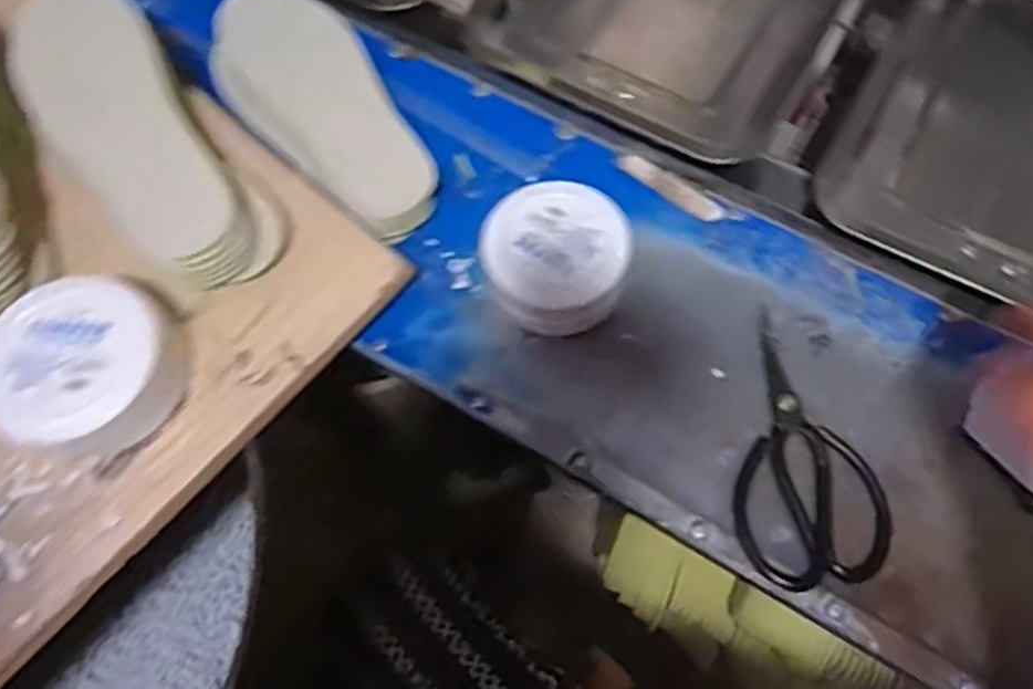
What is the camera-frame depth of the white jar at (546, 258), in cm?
56.4
